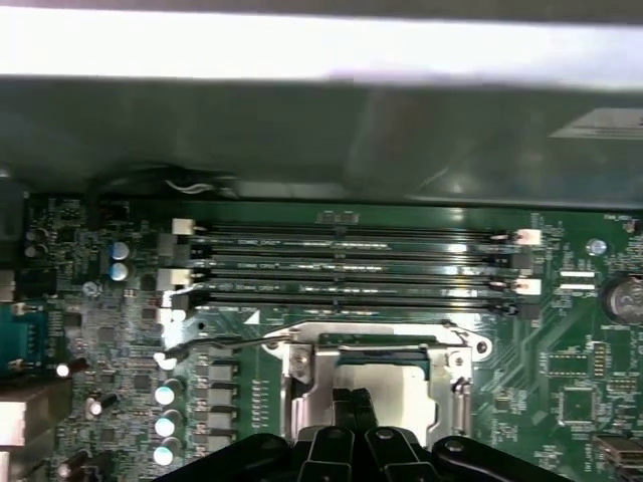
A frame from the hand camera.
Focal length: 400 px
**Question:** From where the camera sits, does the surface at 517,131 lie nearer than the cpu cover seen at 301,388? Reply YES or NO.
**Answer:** YES.

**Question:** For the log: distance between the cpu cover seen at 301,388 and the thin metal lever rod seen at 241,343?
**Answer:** 34 mm.

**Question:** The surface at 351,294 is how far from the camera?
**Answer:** 178 mm.

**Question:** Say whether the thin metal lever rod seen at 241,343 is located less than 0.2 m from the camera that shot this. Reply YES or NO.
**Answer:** YES.

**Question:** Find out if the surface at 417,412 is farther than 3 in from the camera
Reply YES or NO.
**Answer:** YES.

